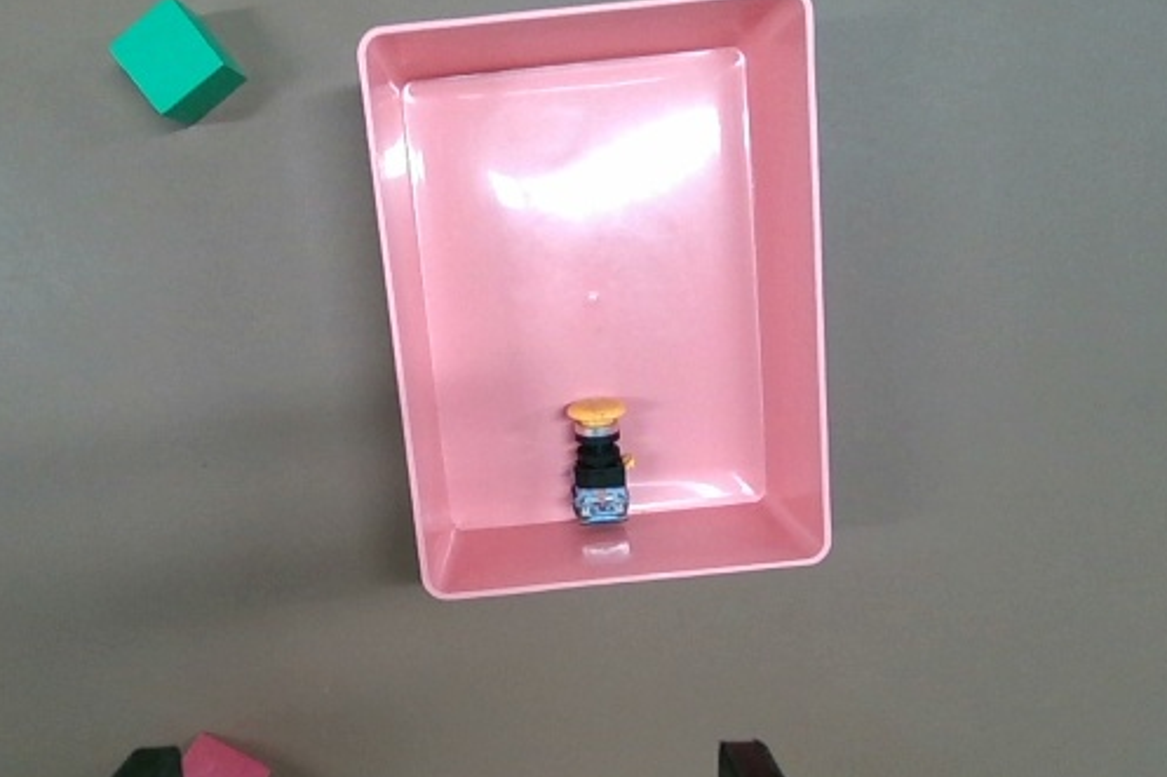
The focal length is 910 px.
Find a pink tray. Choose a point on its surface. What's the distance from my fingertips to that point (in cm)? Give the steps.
Where the fingertips would meet: pixel (452, 757), depth ≈ 16.4 cm
Pink tray: pixel (597, 186), depth ≈ 58.2 cm
Forward = object depth - fingertip depth = 58.2 - 16.4 = 41.8 cm
Right of the fingertips ≈ 6.5 cm
Down from the fingertips ≈ -21.3 cm
Distance = √(forward² + right² + down²) = √(41.8² + 6.5² + (-21.3)²) = 47.4 cm
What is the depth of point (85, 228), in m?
0.588
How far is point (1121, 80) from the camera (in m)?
0.568
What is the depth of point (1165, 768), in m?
0.666
